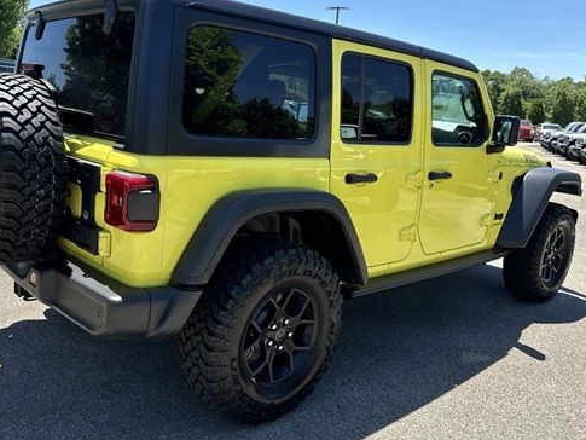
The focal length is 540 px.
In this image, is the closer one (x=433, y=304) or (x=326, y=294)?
(x=326, y=294)

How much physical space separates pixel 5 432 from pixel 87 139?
1416 mm

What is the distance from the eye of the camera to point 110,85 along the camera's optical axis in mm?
2426

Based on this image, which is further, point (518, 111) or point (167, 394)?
point (518, 111)

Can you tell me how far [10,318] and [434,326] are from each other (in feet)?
10.1

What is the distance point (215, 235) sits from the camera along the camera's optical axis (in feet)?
7.69

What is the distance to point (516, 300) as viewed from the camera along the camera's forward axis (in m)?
4.95

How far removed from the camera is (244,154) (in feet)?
8.33

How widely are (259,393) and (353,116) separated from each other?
62.5 inches

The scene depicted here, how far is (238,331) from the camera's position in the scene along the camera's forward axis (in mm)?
2536

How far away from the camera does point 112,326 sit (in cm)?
222

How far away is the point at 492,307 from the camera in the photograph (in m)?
4.73

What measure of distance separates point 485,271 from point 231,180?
4.17 metres

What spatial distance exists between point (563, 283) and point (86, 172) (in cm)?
493

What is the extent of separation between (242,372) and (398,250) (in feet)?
4.43

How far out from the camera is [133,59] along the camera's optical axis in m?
2.22

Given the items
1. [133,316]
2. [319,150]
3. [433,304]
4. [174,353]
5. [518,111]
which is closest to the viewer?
[133,316]

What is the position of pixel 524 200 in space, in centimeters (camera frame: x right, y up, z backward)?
(186, 16, -444)

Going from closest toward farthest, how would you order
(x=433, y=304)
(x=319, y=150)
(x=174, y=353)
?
(x=319, y=150), (x=174, y=353), (x=433, y=304)

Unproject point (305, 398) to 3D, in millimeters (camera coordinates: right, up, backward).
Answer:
(62, -955, -2936)

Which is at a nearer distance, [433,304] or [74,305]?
[74,305]

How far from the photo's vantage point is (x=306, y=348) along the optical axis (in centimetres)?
294

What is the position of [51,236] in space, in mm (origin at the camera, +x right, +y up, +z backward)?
(-1141, -77, -2494)
